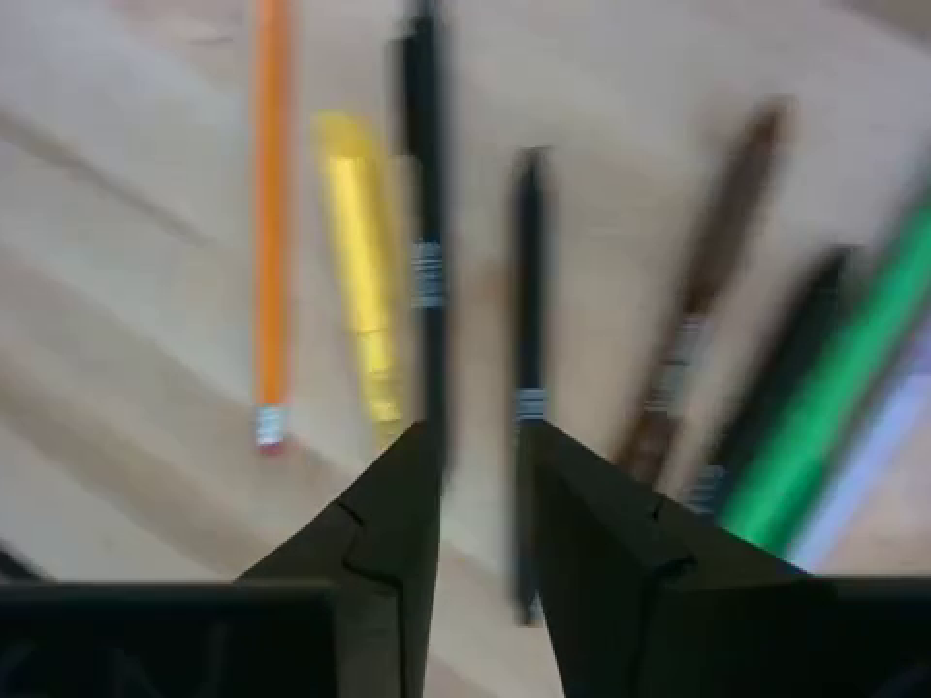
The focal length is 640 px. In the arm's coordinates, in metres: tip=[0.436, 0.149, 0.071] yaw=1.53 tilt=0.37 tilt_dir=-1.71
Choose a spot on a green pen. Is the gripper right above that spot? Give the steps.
Green pen: at (881, 332)
Spot straight below the gripper: (564, 332)
Gap right in the image ≈ 0.074 m
Gap up in the image ≈ 0.009 m
Image right, in the arm's axes = (cos(yaw), sin(yaw)) = (cos(1.53), sin(1.53)) = (0.041, 0.999)
Image up, in the arm's axes = (-sin(yaw), cos(yaw)) = (-0.999, 0.041)
Move = gap right * image right + gap up * image up = 0.074 * (0.041, 0.999) + 0.009 * (-0.999, 0.041) = (-0.006, 0.074) m
New position = tip + move = (0.436, 0.149) + (-0.006, 0.074) = (0.430, 0.223) m
Length of the move = sqrt((-0.006)^2 + 0.074^2) = 0.074 m
Lined up (within 0.02 m)? 0.074 >= 0.02, so no
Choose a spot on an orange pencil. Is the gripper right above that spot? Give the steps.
Orange pencil: at (270, 214)
Spot straight below the gripper: (564, 332)
Gap right in the image ≈ -0.089 m
Gap up in the image ≈ 0.029 m
Image right, in the arm's axes = (cos(yaw), sin(yaw)) = (cos(1.53), sin(1.53)) = (0.041, 0.999)
Image up, in the arm's axes = (-sin(yaw), cos(yaw)) = (-0.999, 0.041)
Move = gap right * image right + gap up * image up = -0.089 * (0.041, 0.999) + 0.029 * (-0.999, 0.041) = (-0.033, -0.088) m
New position = tip + move = (0.436, 0.149) + (-0.033, -0.088) = (0.403, 0.061) m
Length of the move = sqrt((-0.033)^2 + (-0.088)^2) = 0.094 m
Lined up (within 0.02 m)? 0.094 >= 0.02, so no
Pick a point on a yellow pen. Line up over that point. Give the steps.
Yellow pen: at (361, 253)
Spot straight below the gripper: (564, 332)
Gap right in the image ≈ -0.057 m
Gap up in the image ≈ 0.021 m
Image right, in the arm's axes = (cos(yaw), sin(yaw)) = (cos(1.53), sin(1.53)) = (0.041, 0.999)
Image up, in the arm's axes = (-sin(yaw), cos(yaw)) = (-0.999, 0.041)
Move = gap right * image right + gap up * image up = -0.057 * (0.041, 0.999) + 0.021 * (-0.999, 0.041) = (-0.023, -0.056) m
New position = tip + move = (0.436, 0.149) + (-0.023, -0.056) = (0.413, 0.093) m
Length of the move = sqrt((-0.023)^2 + (-0.056)^2) = 0.061 m
Lined up before moving (within 0.02 m)? 0.061 >= 0.02, so no
